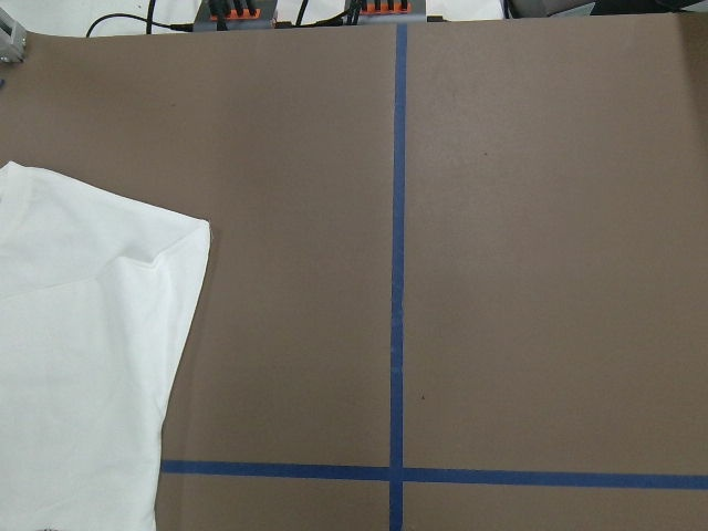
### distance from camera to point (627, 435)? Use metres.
0.384

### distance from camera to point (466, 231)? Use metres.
0.433

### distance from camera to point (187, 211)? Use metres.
0.459

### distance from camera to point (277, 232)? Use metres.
0.447

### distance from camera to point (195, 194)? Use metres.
0.462

